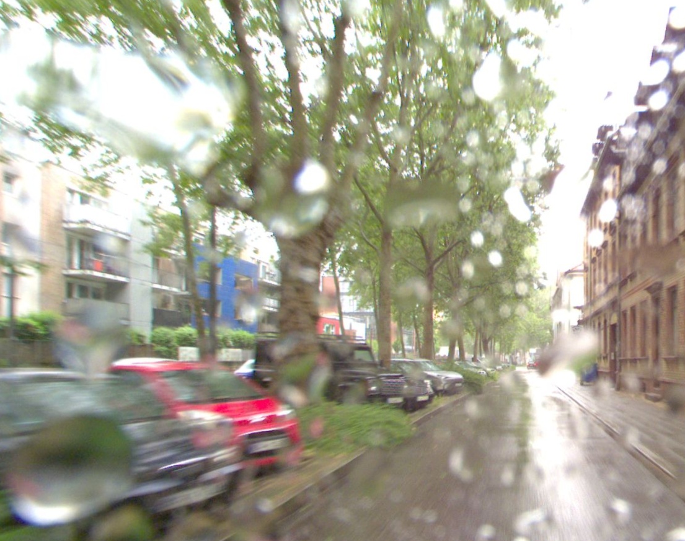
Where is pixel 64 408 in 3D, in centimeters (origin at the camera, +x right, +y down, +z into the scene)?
(-273, 147, 720)

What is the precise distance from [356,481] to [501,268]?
36.8 m

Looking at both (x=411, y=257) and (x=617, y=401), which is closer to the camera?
(x=617, y=401)

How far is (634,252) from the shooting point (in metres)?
22.7

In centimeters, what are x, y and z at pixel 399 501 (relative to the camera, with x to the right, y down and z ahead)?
(67, 263, 684)

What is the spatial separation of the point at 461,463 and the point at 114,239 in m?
39.2

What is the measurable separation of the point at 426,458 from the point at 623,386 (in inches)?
717

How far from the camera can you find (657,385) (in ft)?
59.2

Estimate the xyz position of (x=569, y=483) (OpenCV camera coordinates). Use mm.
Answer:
(2811, 2615, 6879)

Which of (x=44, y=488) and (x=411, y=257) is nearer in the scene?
(x=44, y=488)

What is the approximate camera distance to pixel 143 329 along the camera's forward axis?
46.1 meters

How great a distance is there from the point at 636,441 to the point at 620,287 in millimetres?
17142

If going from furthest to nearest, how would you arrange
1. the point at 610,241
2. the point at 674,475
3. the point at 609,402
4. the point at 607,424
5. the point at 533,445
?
1. the point at 610,241
2. the point at 609,402
3. the point at 607,424
4. the point at 533,445
5. the point at 674,475

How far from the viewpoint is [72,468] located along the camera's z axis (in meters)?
5.31

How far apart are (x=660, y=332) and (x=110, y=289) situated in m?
37.1

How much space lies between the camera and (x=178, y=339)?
148 feet

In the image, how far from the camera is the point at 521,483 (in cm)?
714

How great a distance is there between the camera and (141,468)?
17.6 ft

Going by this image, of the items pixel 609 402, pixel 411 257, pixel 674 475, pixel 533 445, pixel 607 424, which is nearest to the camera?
pixel 674 475

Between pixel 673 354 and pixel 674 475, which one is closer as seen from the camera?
pixel 674 475

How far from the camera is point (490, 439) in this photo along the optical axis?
11.1m

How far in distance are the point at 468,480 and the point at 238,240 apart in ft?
96.9

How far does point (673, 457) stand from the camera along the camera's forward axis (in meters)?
7.94
